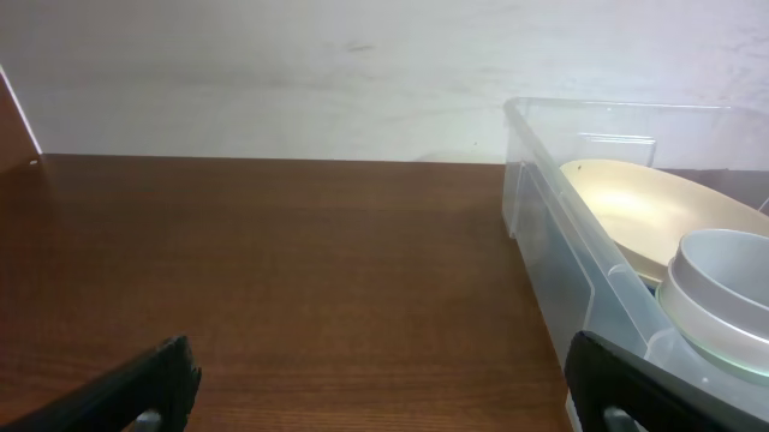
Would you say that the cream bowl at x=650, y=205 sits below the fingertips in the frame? No
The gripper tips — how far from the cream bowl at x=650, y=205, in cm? 43.9 centimetres
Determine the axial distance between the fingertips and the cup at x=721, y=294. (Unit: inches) 3.3 inches
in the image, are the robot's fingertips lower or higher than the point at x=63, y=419 Higher
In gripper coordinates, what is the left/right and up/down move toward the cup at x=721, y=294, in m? Right by 0.165 metres, down by 0.045 metres
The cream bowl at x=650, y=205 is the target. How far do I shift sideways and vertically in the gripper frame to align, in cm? Right by 28.8 centimetres, down by 10.3 centimetres
